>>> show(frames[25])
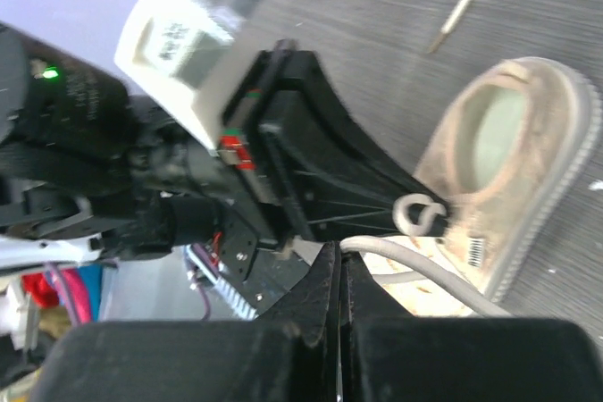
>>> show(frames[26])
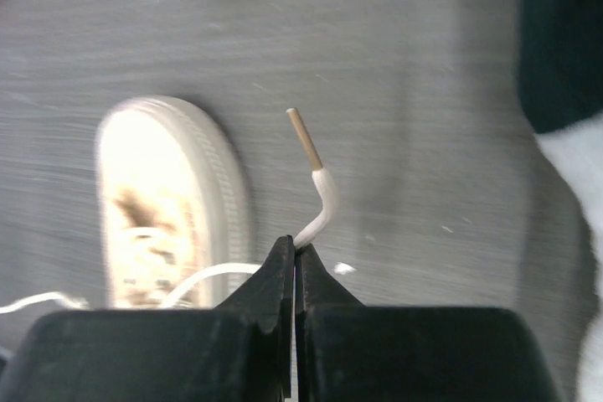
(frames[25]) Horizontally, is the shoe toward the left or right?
Right
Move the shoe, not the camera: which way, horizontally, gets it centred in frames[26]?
Right
